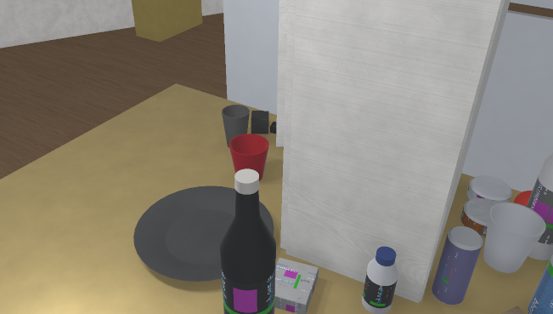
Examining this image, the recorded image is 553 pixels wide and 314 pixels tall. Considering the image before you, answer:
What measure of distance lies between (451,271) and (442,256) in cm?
2.6

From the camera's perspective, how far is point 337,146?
73.1cm

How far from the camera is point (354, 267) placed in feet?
2.762

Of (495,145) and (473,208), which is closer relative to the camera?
(473,208)

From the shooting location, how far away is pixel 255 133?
125.2 centimetres

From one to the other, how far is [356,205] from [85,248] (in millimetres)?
508

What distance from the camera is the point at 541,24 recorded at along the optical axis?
1.139 metres

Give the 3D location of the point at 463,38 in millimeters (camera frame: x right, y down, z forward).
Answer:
(220, -139, 573)

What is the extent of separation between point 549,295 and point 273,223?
0.473 meters

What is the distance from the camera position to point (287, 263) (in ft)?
2.778

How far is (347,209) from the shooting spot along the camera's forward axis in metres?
0.785

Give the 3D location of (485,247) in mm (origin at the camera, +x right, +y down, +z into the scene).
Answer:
(381, 164, 889)

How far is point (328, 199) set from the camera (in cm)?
79.2

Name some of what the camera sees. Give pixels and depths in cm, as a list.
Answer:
- bottle (248,271): 63.5 cm
- cup (235,123): 114.1 cm
- box (294,285): 80.6 cm

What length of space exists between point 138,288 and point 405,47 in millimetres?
580

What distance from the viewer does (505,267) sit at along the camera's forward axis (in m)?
0.867
